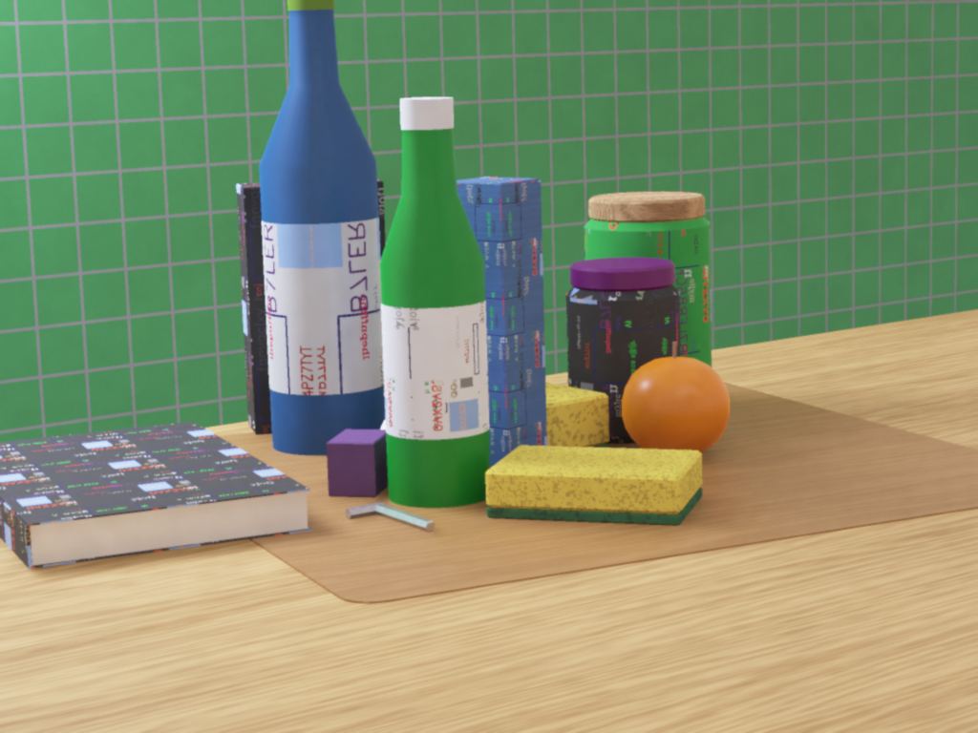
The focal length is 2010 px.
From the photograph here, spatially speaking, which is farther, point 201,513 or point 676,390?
point 676,390

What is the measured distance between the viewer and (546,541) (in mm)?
1066

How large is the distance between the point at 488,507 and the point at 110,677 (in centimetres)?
30.9

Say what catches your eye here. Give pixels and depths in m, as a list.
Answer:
- bottle (320,251): 1.279 m
- block (357,463): 1.177 m

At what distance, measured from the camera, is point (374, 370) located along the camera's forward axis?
131.1cm

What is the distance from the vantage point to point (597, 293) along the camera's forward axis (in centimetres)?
129.7

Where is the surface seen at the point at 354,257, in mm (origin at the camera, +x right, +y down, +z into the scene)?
(-86, -70, 1288)

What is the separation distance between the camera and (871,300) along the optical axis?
7.549 ft

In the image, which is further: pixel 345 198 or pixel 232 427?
pixel 232 427

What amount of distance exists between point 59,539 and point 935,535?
458 millimetres

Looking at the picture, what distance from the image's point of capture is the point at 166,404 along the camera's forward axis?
1793 mm

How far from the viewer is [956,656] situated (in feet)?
2.817

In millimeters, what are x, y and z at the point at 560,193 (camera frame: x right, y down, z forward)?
(71, -174, 2022)

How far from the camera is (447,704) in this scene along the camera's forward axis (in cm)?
81.6

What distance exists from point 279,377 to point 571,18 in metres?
0.813

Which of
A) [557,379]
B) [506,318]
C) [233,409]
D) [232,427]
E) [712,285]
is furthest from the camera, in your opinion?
[712,285]

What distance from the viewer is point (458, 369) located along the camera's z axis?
1139 millimetres

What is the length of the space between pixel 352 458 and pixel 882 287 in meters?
1.258
